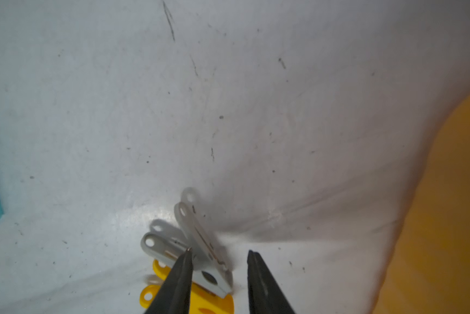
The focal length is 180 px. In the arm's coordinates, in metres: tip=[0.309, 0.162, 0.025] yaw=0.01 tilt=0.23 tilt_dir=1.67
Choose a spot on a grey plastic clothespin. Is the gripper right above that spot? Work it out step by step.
Grey plastic clothespin: pixel (201, 235)
Going straight down, the gripper lands at: (222, 246)
Gap right in the picture ≈ -0.012 m
Gap up in the picture ≈ 0.009 m
Picture right, in the arm's axes = (cos(yaw), sin(yaw)) = (cos(0.01), sin(0.01)) = (1.000, 0.010)
Picture up, in the arm's axes = (-sin(yaw), cos(yaw)) = (-0.010, 1.000)
Move = gap right × picture right + gap up × picture up = -0.012 × (1.000, 0.010) + 0.009 × (-0.010, 1.000) = (-0.012, 0.009) m
Goal = tip + move = (0.309, 0.162) + (-0.012, 0.009) = (0.297, 0.171) m
Distance to move = √((-0.012)² + 0.009²) = 0.015 m
Lined up (within 0.02 m)? 0.015 < 0.02, so yes
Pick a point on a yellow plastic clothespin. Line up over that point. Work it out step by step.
Yellow plastic clothespin: pixel (208, 308)
Going straight down, the gripper lands at: (222, 246)
Gap right in the picture ≈ -0.007 m
Gap up in the picture ≈ -0.031 m
Picture right, in the arm's axes = (cos(yaw), sin(yaw)) = (cos(0.01), sin(0.01)) = (1.000, 0.010)
Picture up, in the arm's axes = (-sin(yaw), cos(yaw)) = (-0.010, 1.000)
Move = gap right × picture right + gap up × picture up = -0.007 × (1.000, 0.010) + (-0.031) × (-0.010, 1.000) = (-0.007, -0.031) m
Goal = tip + move = (0.309, 0.162) + (-0.007, -0.031) = (0.302, 0.131) m
Distance to move = √((-0.007)² + (-0.031)²) = 0.032 m
Lined up to begin with (within 0.02 m)? 0.032 ≥ 0.02, so no
